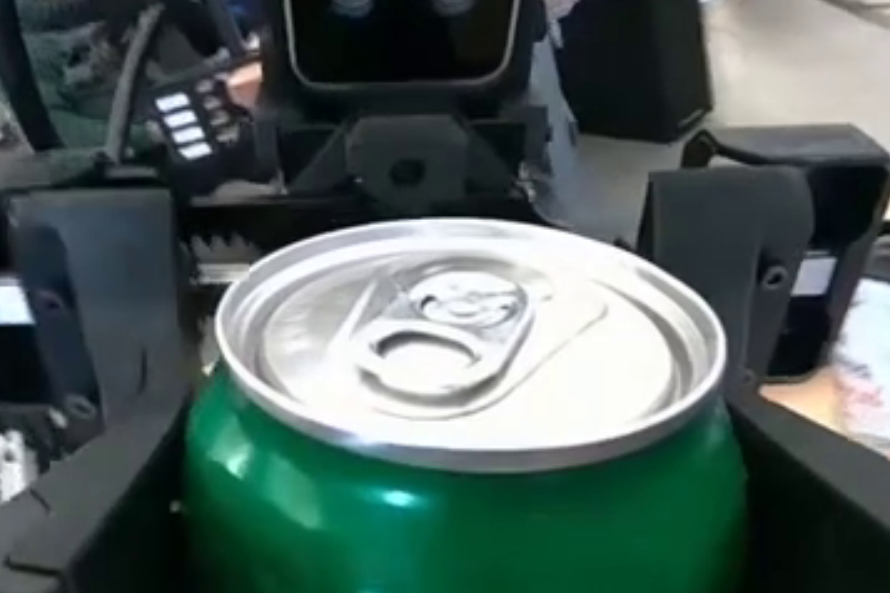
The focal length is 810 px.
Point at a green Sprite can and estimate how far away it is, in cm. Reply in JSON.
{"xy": [464, 477], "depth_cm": 7.3}
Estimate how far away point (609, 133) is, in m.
2.721
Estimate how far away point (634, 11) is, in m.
2.462
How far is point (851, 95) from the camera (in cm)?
254.3
